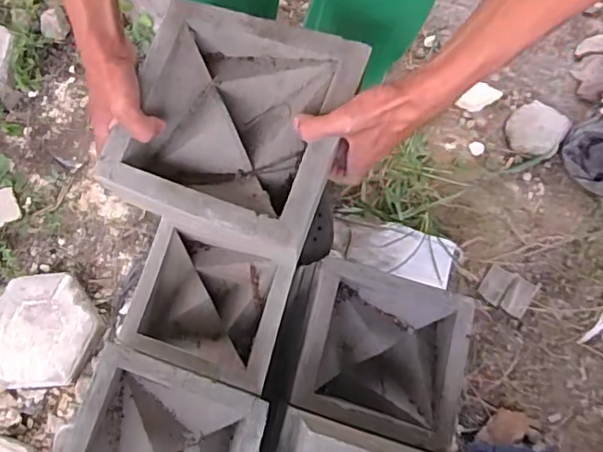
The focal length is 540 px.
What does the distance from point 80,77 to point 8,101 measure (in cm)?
15.8

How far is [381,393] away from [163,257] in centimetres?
33.6

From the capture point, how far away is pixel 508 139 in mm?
1201

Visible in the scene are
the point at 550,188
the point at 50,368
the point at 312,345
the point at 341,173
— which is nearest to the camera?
the point at 341,173

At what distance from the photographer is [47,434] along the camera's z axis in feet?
2.920

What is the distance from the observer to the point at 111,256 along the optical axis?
3.315 feet

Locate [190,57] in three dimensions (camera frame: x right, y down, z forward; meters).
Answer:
(-0.110, -0.167, 0.516)

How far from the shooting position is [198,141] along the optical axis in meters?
0.506

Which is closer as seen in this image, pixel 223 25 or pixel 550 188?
pixel 223 25

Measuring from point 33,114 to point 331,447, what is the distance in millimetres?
844

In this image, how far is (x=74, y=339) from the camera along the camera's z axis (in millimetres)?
908

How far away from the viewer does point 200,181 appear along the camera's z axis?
0.508m

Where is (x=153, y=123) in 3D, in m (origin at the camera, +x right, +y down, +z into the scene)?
(-0.137, -0.095, 0.480)

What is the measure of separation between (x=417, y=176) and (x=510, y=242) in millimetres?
205

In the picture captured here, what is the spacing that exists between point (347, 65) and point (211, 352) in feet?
1.432

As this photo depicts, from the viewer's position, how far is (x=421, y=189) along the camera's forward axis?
111.8 cm

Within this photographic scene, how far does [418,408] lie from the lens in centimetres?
76.8

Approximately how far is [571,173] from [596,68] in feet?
0.872

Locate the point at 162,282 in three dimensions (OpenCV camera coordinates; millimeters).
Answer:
(-203, 82, 767)

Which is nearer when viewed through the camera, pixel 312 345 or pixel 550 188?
pixel 312 345

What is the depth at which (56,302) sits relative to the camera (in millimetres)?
916

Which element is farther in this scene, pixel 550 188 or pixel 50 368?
pixel 550 188

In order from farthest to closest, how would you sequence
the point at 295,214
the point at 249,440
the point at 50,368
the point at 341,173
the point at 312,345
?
the point at 50,368, the point at 312,345, the point at 249,440, the point at 341,173, the point at 295,214
